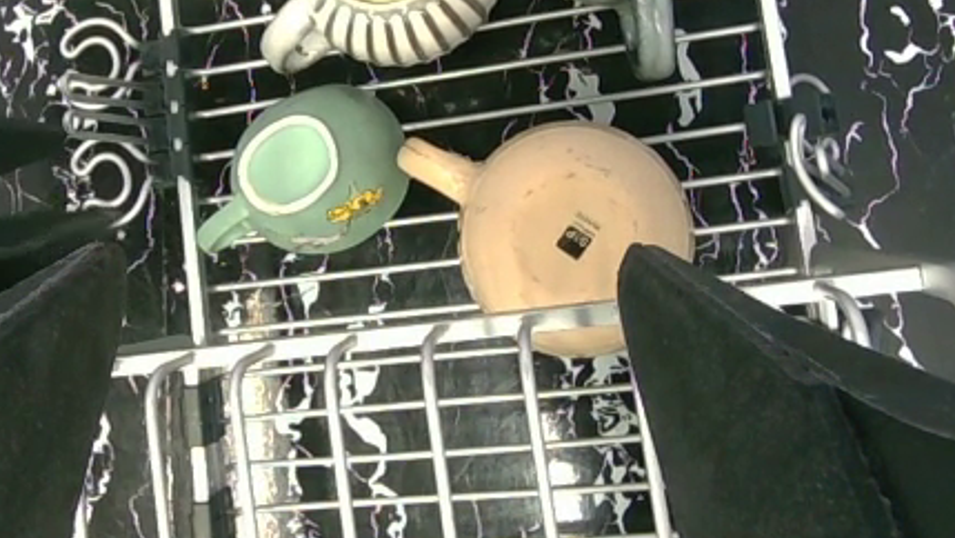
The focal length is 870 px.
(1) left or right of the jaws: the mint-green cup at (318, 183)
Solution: left
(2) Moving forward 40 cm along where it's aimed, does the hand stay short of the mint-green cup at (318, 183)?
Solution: no
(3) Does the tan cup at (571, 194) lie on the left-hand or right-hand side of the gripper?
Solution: right
